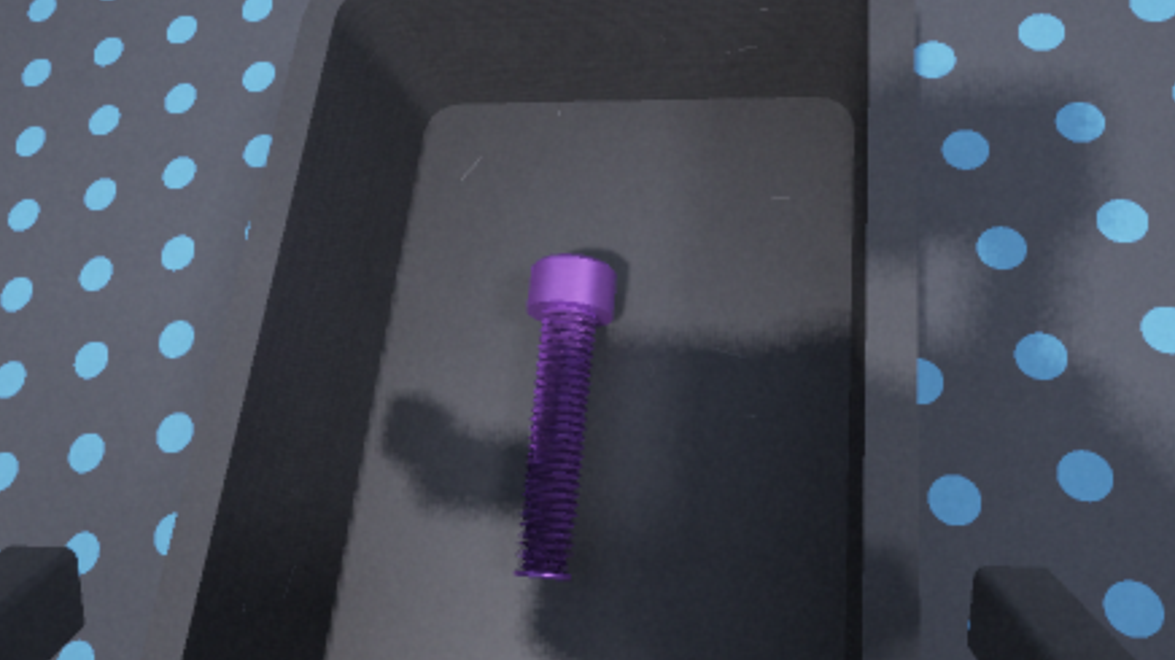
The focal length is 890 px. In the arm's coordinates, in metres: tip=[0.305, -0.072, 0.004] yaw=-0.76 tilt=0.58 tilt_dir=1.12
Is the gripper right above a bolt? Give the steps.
Bolt: pixel (559, 400)
Going straight down, the gripper lands at: (629, 606)
Error right in the image ≈ -0.012 m
Error up in the image ≈ 0.039 m
Image right, in the arm's axes = (cos(yaw), sin(yaw)) = (cos(-0.76), sin(-0.76)) = (0.725, -0.689)
Image up, in the arm's axes = (-sin(yaw), cos(yaw)) = (0.689, 0.725)
Move = error right × image right + error up × image up = -0.012 × (0.725, -0.689) + 0.039 × (0.689, 0.725) = (0.018, 0.037) m
New position = tip + move = (0.305, -0.072) + (0.018, 0.037) = (0.323, -0.035) m
Length of the move = √(0.018² + 0.037²) = 0.041 m
Lined up (within 0.02 m)? 0.041 ≥ 0.02, so no
